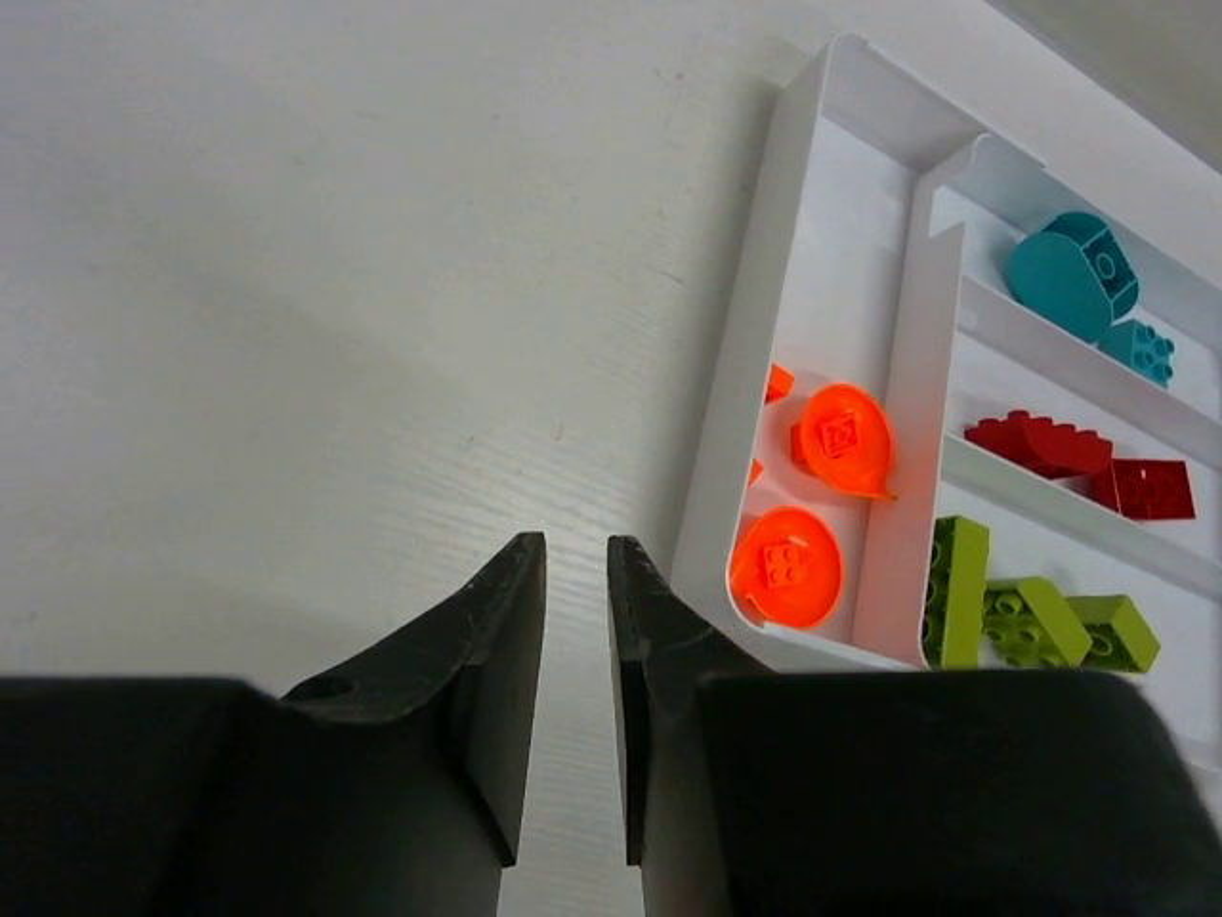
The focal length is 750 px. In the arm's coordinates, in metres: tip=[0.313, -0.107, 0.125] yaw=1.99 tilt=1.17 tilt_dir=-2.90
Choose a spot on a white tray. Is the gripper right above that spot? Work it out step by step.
White tray: pixel (892, 209)
Spot straight below the gripper: (462, 595)
Error right in the picture ~ 0.205 m
Error up in the picture ~ 0.197 m
Picture right, in the arm's axes = (cos(yaw), sin(yaw)) = (cos(1.99), sin(1.99)) = (-0.407, 0.913)
Picture up, in the arm's axes = (-sin(yaw), cos(yaw)) = (-0.913, -0.407)
Move = error right * picture right + error up * picture up = 0.205 * (-0.407, 0.913) + 0.197 * (-0.913, -0.407) = (-0.263, 0.107) m
New position = tip + move = (0.313, -0.107) + (-0.263, 0.107) = (0.050, 0.000) m
Distance to move = sqrt((-0.263)**2 + 0.107**2) = 0.284 m
Lined up (within 0.02 m)? 0.284 >= 0.02, so no
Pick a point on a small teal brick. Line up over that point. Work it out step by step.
Small teal brick: pixel (1131, 342)
Spot straight below the gripper: (462, 595)
Error right in the picture ~ 0.350 m
Error up in the picture ~ 0.142 m
Picture right, in the arm's axes = (cos(yaw), sin(yaw)) = (cos(1.99), sin(1.99)) = (-0.407, 0.913)
Picture up, in the arm's axes = (-sin(yaw), cos(yaw)) = (-0.913, -0.407)
Move = error right * picture right + error up * picture up = 0.350 * (-0.407, 0.913) + 0.142 * (-0.913, -0.407) = (-0.272, 0.262) m
New position = tip + move = (0.313, -0.107) + (-0.272, 0.262) = (0.041, 0.155) m
Distance to move = sqrt((-0.272)**2 + 0.262**2) = 0.378 m
Lined up already (within 0.02 m)? 0.378 >= 0.02, so no
